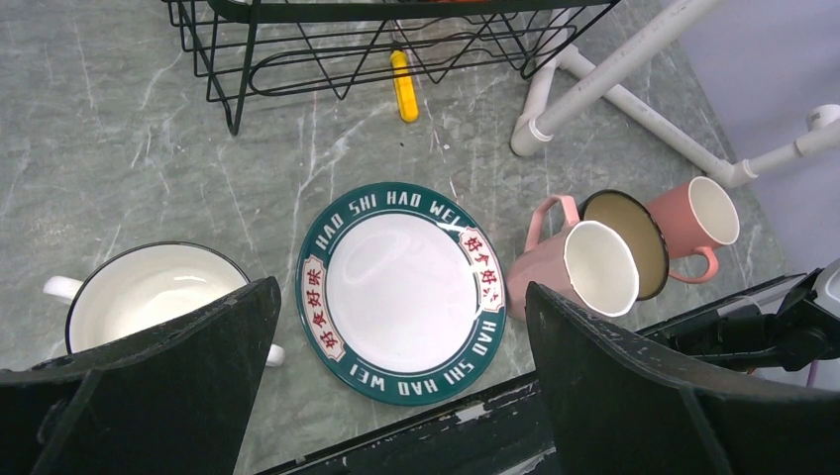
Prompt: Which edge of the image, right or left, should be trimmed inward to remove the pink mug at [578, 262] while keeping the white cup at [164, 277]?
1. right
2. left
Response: 1.

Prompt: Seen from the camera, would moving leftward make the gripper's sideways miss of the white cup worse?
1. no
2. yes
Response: 1.

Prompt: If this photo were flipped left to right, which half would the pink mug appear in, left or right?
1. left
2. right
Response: 1.

